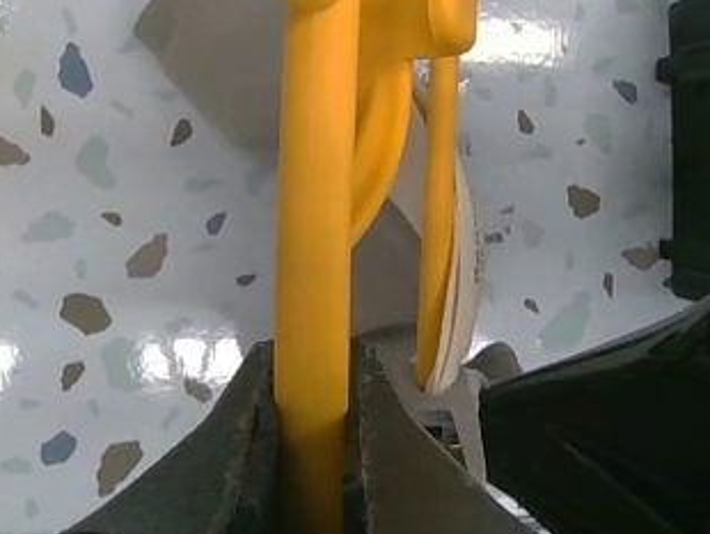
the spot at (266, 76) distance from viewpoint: 0.364 m
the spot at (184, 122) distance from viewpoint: 0.375 m
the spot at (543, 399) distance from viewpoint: 0.217 m
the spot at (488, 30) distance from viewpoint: 0.406 m
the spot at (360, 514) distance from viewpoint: 0.084 m
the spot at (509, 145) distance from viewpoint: 0.416 m
